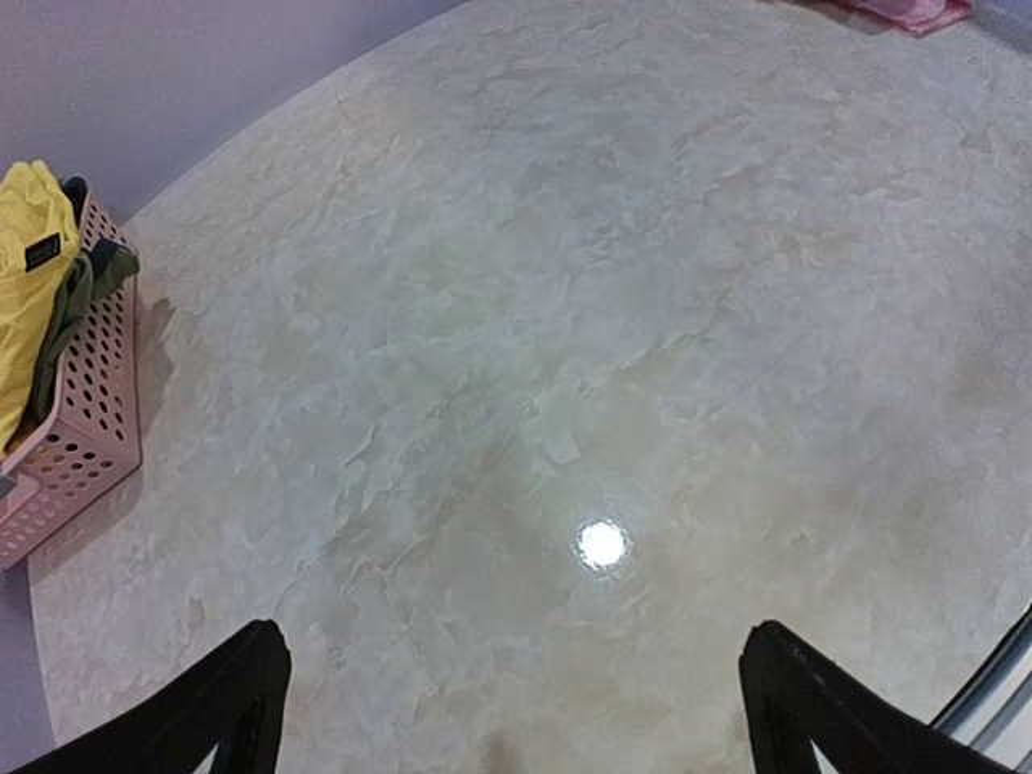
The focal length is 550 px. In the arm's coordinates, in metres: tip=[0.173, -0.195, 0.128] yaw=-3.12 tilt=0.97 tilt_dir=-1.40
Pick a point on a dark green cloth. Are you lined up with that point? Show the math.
Dark green cloth: at (99, 273)
Where the gripper would land if lowered straight down: (582, 662)
Error right in the image ≈ -0.307 m
Error up in the image ≈ 0.214 m
Image right, in the arm's axes = (cos(yaw), sin(yaw)) = (cos(-3.12), sin(-3.12)) = (-1.000, -0.022)
Image up, in the arm's axes = (-sin(yaw), cos(yaw)) = (0.022, -1.000)
Move = error right × image right + error up × image up = -0.307 × (-1.000, -0.022) + 0.214 × (0.022, -1.000) = (0.312, -0.207) m
Target = tip + move = (0.173, -0.195) + (0.312, -0.207) = (0.485, -0.402) m
Distance to move = √(0.312² + (-0.207)²) = 0.374 m
Lined up (within 0.02 m)? 0.374 ≥ 0.02, so no
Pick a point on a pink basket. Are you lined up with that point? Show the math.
Pink basket: at (84, 450)
Where the gripper would land if lowered straight down: (582, 662)
Error right in the image ≈ -0.293 m
Error up in the image ≈ 0.094 m
Image right, in the arm's axes = (cos(yaw), sin(yaw)) = (cos(-3.12), sin(-3.12)) = (-1.000, -0.022)
Image up, in the arm's axes = (-sin(yaw), cos(yaw)) = (0.022, -1.000)
Move = error right × image right + error up × image up = -0.293 × (-1.000, -0.022) + 0.094 × (0.022, -1.000) = (0.295, -0.088) m
Target = tip + move = (0.173, -0.195) + (0.295, -0.088) = (0.468, -0.283) m
Distance to move = √(0.295² + (-0.088)²) = 0.308 m
Lined up (within 0.02 m)? 0.308 ≥ 0.02, so no
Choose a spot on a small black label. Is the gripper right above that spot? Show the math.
Small black label: at (44, 245)
Where the gripper would land if lowered straight down: (582, 662)
Error right in the image ≈ -0.279 m
Error up in the image ≈ 0.182 m
Image right, in the arm's axes = (cos(yaw), sin(yaw)) = (cos(-3.12), sin(-3.12)) = (-1.000, -0.022)
Image up, in the arm's axes = (-sin(yaw), cos(yaw)) = (0.022, -1.000)
Move = error right × image right + error up × image up = -0.279 × (-1.000, -0.022) + 0.182 × (0.022, -1.000) = (0.283, -0.176) m
Target = tip + move = (0.173, -0.195) + (0.283, -0.176) = (0.456, -0.371) m
Distance to move = √(0.283² + (-0.176)²) = 0.333 m
Lined up (within 0.02 m)? 0.333 ≥ 0.02, so no
